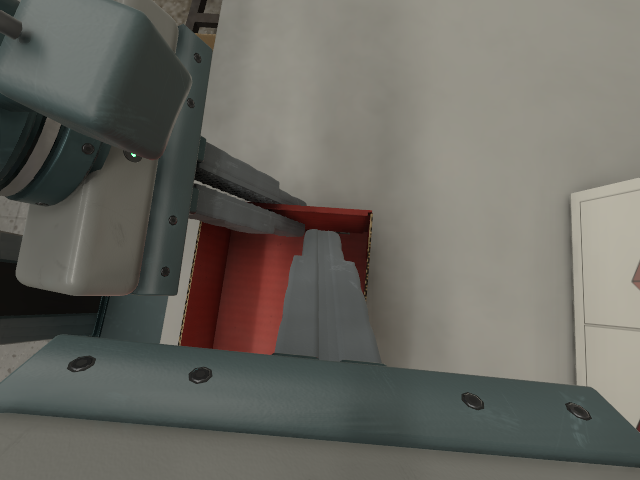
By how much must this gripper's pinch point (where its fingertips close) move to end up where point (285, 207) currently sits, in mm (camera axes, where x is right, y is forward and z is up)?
(-26, 38, 30)

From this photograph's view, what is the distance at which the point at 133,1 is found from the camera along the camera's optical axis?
0.133 metres

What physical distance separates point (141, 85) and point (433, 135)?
295 mm

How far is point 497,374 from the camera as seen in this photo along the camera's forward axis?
10.47 inches

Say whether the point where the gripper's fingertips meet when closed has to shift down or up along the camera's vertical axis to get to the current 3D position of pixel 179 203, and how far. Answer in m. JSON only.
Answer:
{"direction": "up", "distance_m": 0.022}

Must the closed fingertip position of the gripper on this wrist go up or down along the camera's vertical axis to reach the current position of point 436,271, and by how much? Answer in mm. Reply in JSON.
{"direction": "down", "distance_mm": 23}

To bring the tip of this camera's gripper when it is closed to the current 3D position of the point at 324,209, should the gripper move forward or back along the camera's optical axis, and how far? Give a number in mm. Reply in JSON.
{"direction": "forward", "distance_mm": 34}

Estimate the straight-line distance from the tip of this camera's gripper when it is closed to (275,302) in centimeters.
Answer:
11.1

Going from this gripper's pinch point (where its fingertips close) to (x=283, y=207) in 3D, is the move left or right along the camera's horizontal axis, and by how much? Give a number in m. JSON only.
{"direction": "left", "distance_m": 0.028}

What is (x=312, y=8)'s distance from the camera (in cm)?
35.7

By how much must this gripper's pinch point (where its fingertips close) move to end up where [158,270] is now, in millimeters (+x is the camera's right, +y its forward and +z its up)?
(-73, -61, -9)

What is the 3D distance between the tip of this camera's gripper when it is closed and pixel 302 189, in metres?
0.123

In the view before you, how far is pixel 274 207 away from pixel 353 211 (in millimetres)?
59

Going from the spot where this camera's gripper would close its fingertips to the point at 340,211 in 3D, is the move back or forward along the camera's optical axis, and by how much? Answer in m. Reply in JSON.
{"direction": "forward", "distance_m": 0.032}

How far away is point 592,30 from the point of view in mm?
313

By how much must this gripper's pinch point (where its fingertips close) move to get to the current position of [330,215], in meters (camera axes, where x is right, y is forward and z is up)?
(0.008, 0.037, 0.023)

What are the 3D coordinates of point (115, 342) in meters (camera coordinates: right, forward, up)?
(-0.046, 0.074, -0.023)

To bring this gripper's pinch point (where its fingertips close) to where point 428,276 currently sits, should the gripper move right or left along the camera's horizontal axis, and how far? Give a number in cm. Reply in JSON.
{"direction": "right", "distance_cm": 9.5}

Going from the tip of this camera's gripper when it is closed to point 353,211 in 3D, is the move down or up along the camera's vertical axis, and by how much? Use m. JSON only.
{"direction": "up", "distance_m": 0.026}
